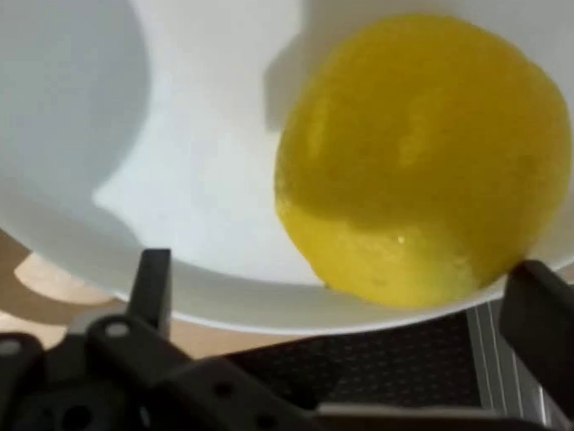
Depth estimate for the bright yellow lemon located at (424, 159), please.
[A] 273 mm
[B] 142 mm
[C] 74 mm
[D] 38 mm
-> [B]
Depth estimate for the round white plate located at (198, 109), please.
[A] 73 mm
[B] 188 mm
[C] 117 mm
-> [B]
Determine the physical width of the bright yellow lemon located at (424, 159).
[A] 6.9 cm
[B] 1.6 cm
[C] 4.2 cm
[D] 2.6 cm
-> [A]
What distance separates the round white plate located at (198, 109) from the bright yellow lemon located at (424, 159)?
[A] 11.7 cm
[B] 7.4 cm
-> [B]
